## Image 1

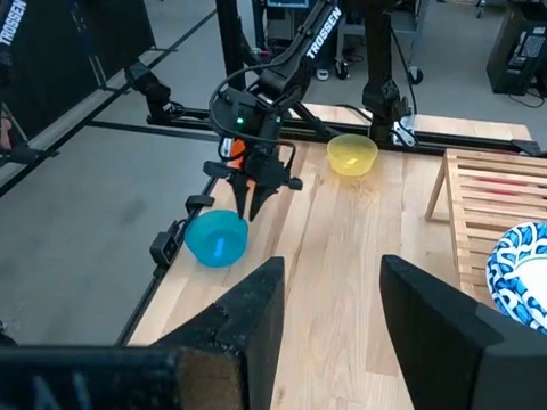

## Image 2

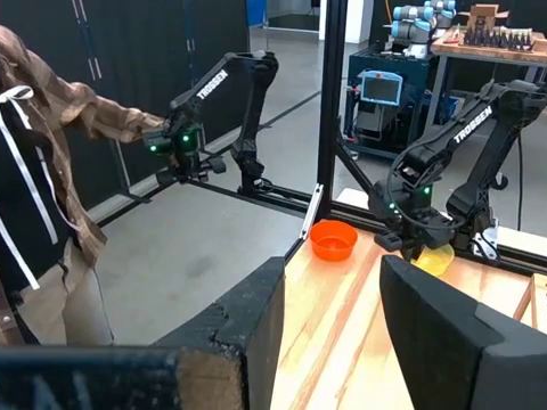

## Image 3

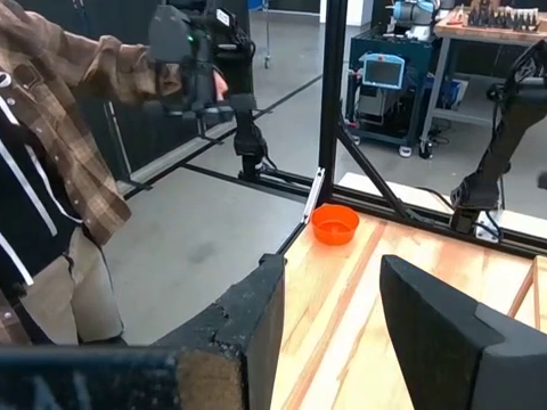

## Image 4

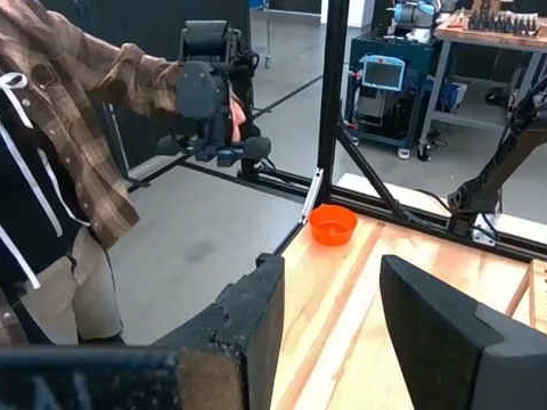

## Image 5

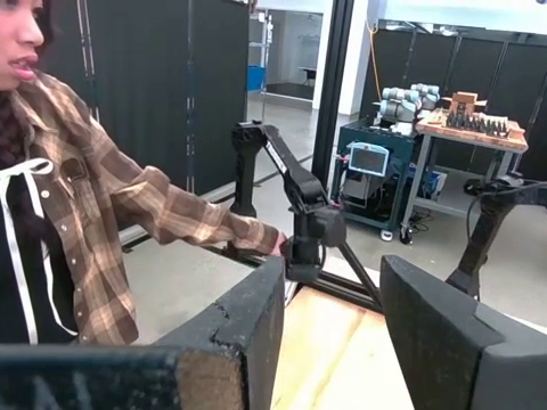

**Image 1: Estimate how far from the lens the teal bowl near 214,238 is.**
Roughly 0.71 m.

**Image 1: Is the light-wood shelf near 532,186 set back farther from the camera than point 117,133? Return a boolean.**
false

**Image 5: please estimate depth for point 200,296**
Roughly 2.16 m from the viewpoint.

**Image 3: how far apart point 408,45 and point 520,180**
About 1.25 m apart.

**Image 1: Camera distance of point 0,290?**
Looks like 1.64 m.

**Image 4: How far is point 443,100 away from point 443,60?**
Close to 0.37 m.

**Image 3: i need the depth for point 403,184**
Somewhere near 2.52 m.

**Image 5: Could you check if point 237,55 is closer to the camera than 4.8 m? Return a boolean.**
true

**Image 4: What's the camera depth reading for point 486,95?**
Maybe 2.93 m.

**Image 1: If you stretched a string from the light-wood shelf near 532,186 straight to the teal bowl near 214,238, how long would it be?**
About 0.55 m, straight-line.

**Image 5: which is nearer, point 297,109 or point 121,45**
Closer: point 121,45

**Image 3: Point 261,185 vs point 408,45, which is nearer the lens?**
Point 261,185 is nearer the lens.

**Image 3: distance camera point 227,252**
Roughly 2.03 m from the viewpoint.

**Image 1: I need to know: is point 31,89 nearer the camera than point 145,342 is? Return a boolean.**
false

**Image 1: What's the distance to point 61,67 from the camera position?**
2.56 m or so.

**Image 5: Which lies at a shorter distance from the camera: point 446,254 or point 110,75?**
Point 110,75 is closer.

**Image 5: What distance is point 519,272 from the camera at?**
The camera is 2.64 m from point 519,272.

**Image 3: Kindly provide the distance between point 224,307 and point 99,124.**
Estimated: 2.62 m.

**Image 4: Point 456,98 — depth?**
2.71 m or so.

